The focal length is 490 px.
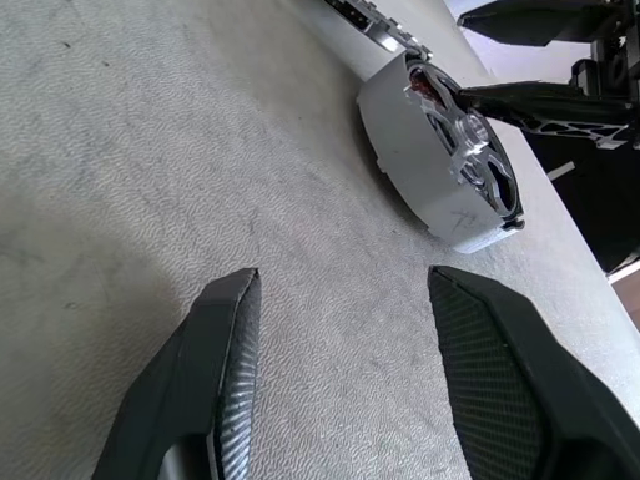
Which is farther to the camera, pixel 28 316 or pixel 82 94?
pixel 82 94

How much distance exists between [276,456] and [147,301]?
0.139 ft

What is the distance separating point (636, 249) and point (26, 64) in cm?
94.5

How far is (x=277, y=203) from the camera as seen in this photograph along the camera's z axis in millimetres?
146

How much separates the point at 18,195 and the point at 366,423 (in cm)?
9.8

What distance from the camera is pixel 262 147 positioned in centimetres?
15.4

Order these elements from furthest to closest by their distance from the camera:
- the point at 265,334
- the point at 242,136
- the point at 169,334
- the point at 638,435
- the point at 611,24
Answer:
the point at 611,24
the point at 242,136
the point at 265,334
the point at 169,334
the point at 638,435

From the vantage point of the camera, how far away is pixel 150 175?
0.365 ft

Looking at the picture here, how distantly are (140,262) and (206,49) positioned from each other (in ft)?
0.290

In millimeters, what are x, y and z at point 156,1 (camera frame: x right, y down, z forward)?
(-50, -74, 147)

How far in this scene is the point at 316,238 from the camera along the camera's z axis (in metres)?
0.152

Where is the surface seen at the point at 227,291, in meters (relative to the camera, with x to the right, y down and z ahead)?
(-0.018, 0.010, 0.094)

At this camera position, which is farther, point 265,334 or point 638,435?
point 265,334

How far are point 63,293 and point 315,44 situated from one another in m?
0.179

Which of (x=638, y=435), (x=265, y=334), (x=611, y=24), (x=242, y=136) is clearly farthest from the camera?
(x=611, y=24)

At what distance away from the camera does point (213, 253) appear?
117mm

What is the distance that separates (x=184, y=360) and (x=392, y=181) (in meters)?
0.138

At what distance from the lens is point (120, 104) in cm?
11.4

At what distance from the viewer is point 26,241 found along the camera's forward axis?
81mm

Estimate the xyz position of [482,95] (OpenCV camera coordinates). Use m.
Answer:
(0.073, -0.066, 0.225)

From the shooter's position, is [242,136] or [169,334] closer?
[169,334]

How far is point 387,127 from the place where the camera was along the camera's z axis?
193 mm

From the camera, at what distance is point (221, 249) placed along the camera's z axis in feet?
0.391
